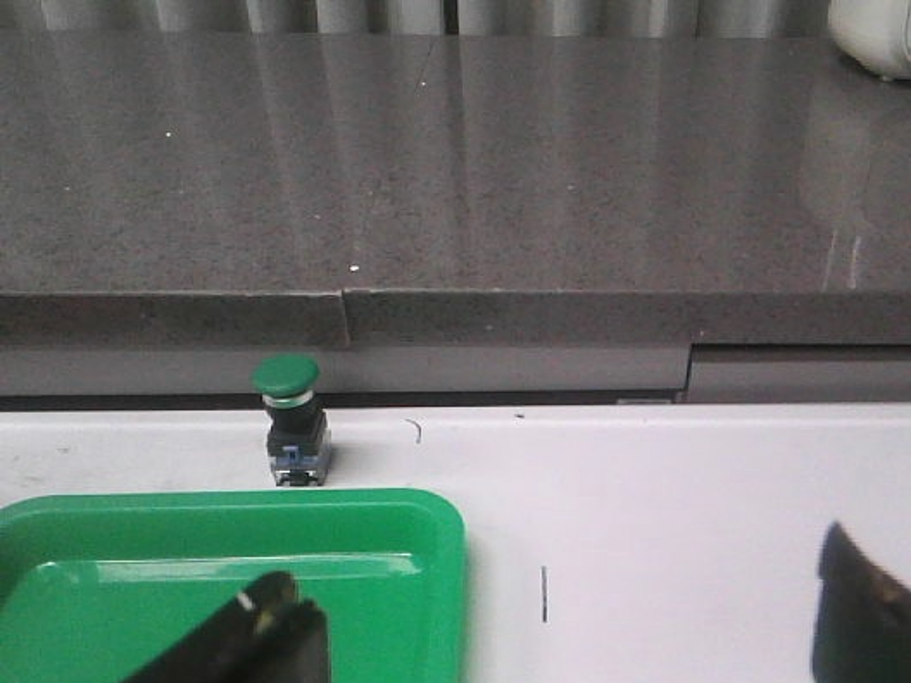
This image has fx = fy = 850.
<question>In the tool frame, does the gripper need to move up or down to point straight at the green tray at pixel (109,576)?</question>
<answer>down</answer>
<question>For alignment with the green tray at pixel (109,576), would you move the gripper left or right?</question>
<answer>left</answer>
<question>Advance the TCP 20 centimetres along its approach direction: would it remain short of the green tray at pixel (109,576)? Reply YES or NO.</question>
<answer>YES</answer>
